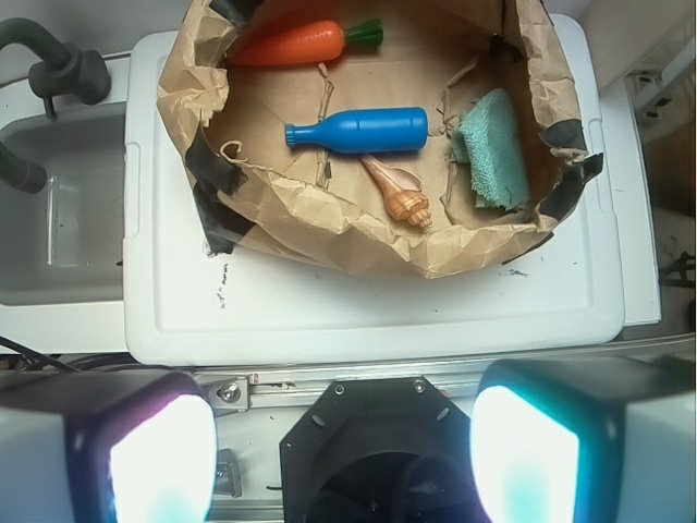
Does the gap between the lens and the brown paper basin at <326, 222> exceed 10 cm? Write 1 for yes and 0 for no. 1
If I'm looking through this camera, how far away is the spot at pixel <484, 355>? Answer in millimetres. 286 mm.
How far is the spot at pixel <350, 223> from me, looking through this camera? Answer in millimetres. Its depth is about 181 mm.
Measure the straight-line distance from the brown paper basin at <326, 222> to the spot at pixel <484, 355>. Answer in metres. Best guess: 0.189 m.
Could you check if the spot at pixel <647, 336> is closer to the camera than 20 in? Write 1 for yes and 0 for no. 1
